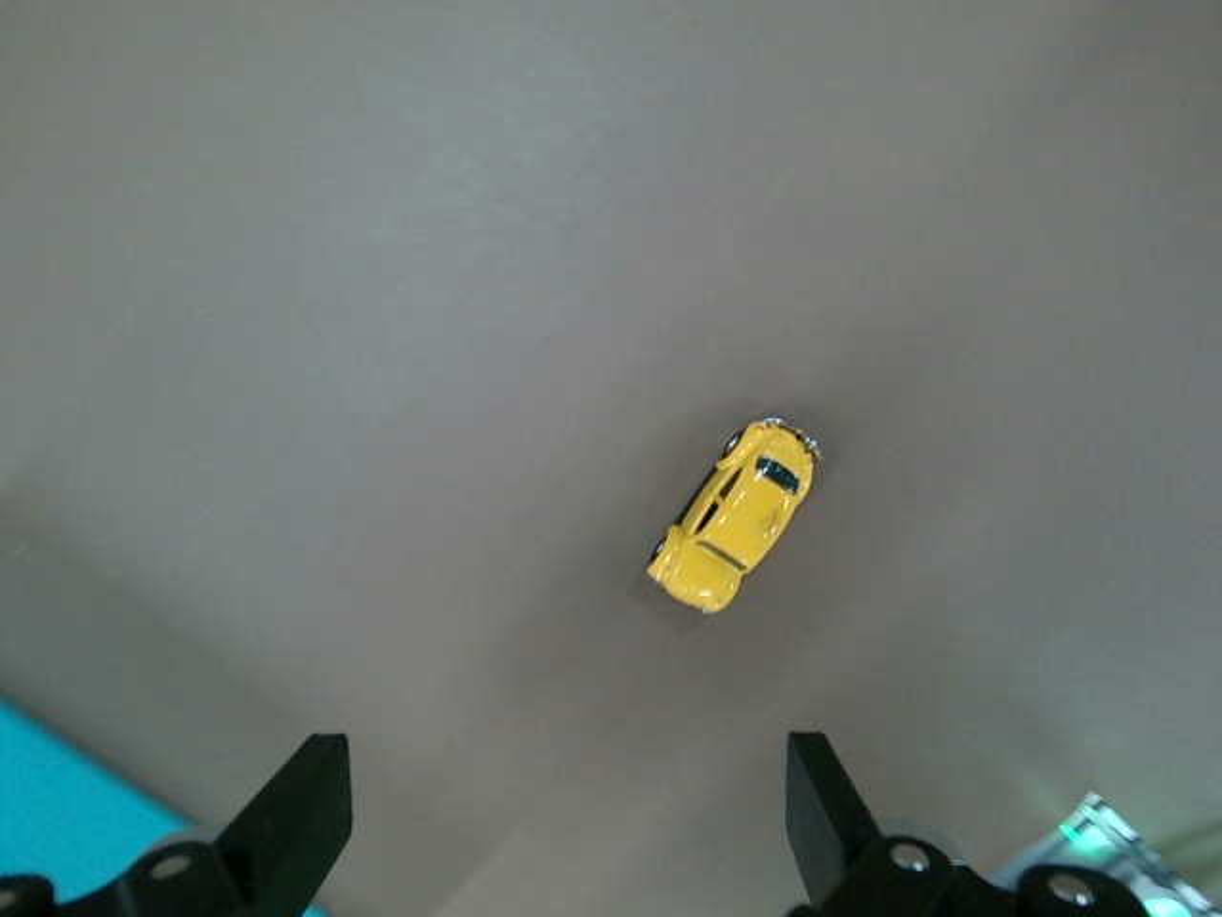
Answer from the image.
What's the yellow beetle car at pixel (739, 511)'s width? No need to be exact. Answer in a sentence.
Side to side, the width of the yellow beetle car at pixel (739, 511) is about 0.05 m.

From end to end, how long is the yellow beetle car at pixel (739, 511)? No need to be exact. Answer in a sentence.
Based on the photo, the length of the yellow beetle car at pixel (739, 511) is estimated at 0.11 m.

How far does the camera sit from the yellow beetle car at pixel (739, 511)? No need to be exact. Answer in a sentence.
Looking through the camera, the yellow beetle car at pixel (739, 511) is about 0.37 m away.

